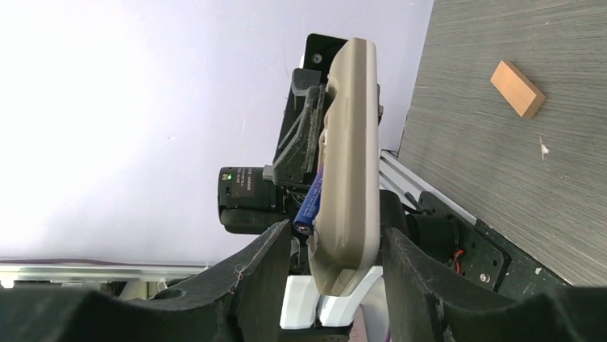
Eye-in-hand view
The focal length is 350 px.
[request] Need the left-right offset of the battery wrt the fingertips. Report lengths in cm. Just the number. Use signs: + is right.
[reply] -1
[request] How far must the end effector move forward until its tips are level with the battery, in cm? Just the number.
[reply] 1
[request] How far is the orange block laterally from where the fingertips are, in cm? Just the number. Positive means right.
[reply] 18
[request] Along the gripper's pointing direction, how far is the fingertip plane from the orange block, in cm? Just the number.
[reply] 22
